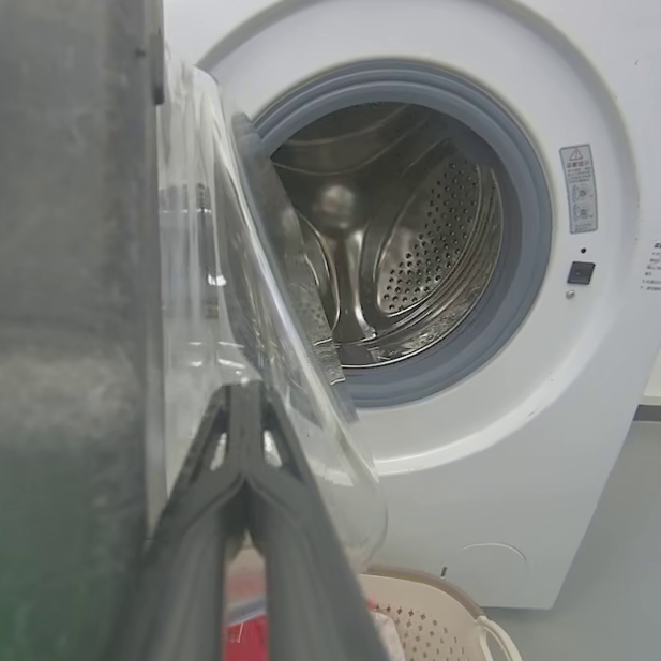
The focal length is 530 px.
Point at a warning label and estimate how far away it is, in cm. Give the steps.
Position in the image: (580, 175)
Edge pixels: (575, 146), (586, 231)
Size in pixels = √((586 − 575)² + (231 − 146)²) = 86 px
Real size ≈ 8.0 cm
Depth = focal length × real size ÷ size in pixels = 530 × 8.0 ÷ 86 = 49.3 cm
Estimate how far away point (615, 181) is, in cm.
47.5
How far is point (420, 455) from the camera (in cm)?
60.2
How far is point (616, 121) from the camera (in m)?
0.448
